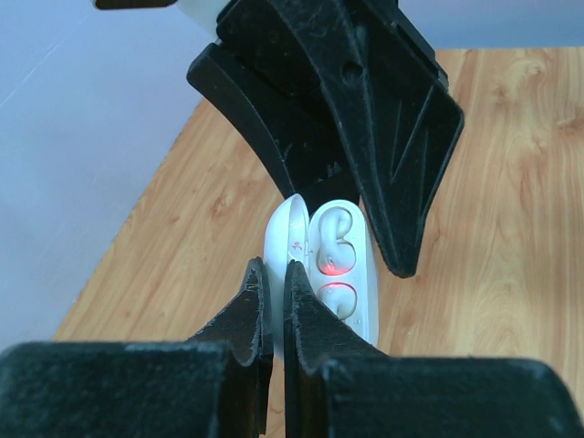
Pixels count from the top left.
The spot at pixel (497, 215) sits 18.2 in from the camera.
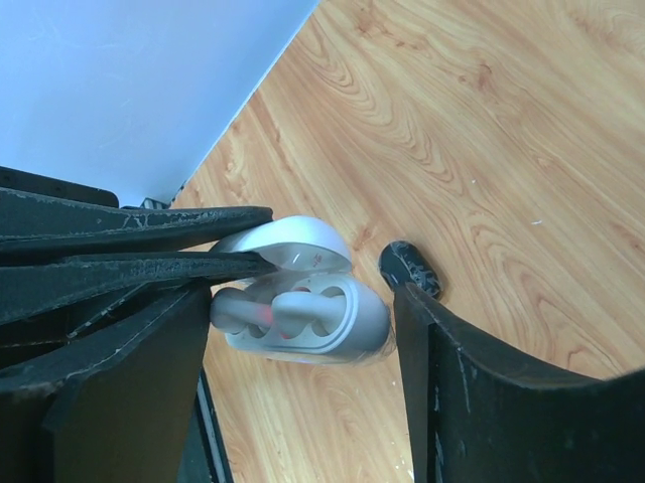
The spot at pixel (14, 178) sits 5.7 in from the camera.
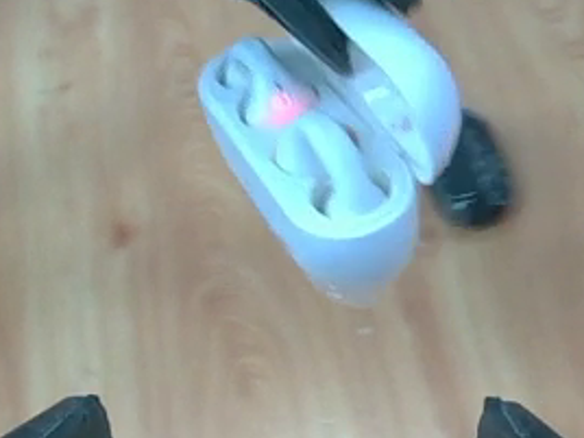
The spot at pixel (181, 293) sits 19.6 in from the camera.
